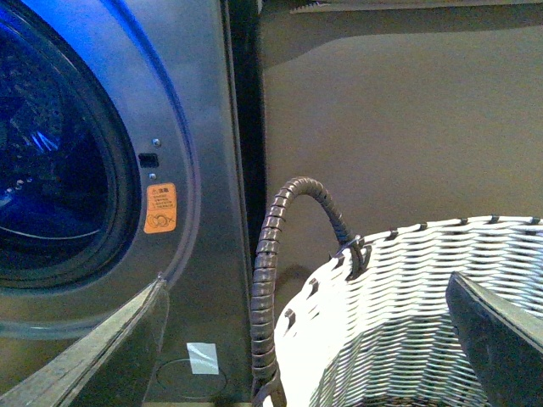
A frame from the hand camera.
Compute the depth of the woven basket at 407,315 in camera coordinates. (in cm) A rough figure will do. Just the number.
36
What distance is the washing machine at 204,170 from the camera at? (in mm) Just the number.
339
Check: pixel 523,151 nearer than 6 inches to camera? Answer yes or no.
No.
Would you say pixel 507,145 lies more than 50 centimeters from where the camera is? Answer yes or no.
No.
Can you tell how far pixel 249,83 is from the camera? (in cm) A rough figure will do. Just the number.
32
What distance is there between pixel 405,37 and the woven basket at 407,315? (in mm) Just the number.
271
